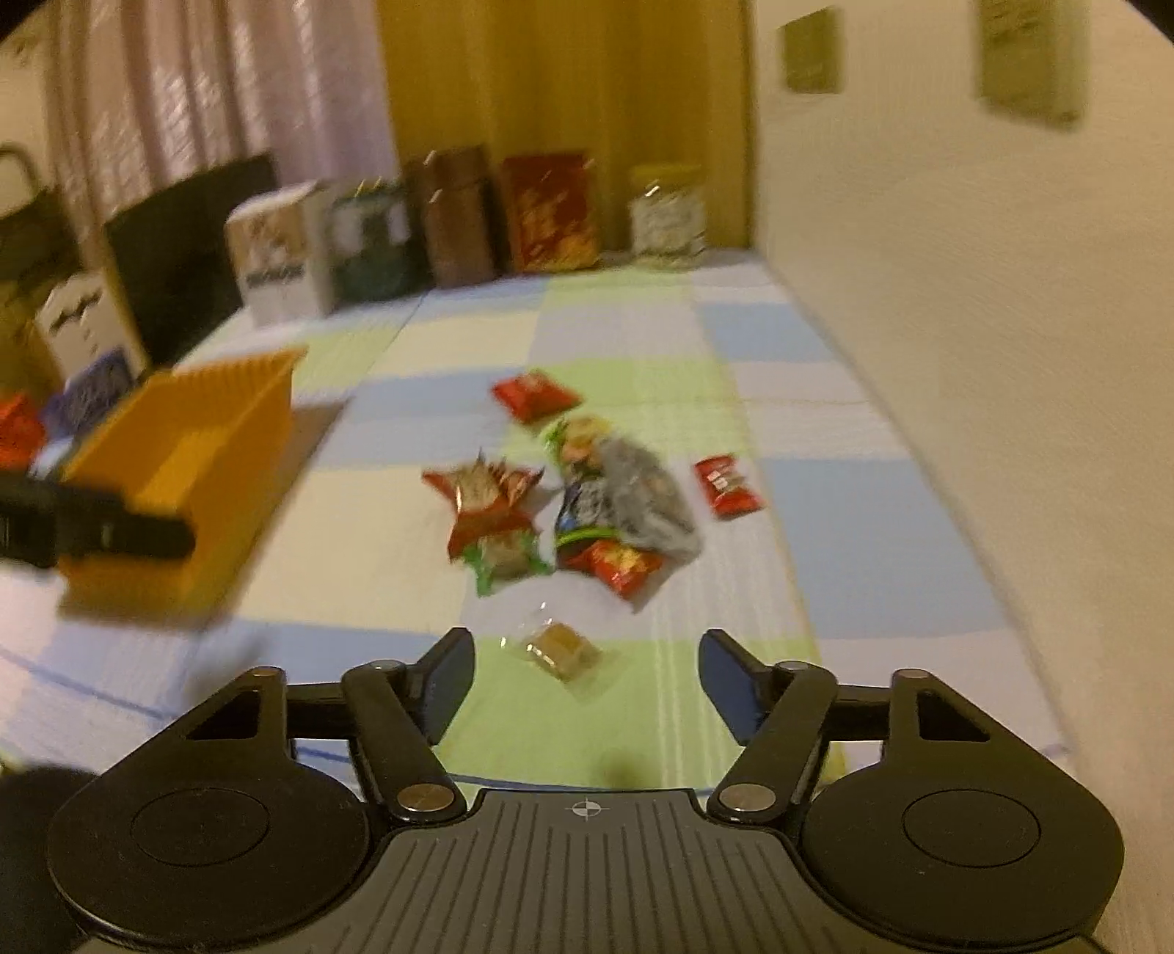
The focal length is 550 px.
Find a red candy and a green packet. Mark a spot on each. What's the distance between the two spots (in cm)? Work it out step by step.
Red candy: at (727, 492), depth ~ 31.7 cm
Green packet: at (499, 558), depth ~ 29.2 cm
Gap across the image ~ 13.5 cm
Depth gap = 31.7 - 29.2 = 2.5 cm
Straight-line distance = sqrt(gap across the image**2 + depth gap**2) = sqrt(13.5**2 + 2.5**2) = 13.7 cm
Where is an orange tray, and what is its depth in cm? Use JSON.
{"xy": [193, 445], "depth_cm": 45.4}
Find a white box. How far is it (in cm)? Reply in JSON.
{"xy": [279, 246], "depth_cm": 60.6}
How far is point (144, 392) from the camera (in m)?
0.42
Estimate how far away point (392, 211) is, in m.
0.63
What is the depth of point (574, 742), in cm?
22.0
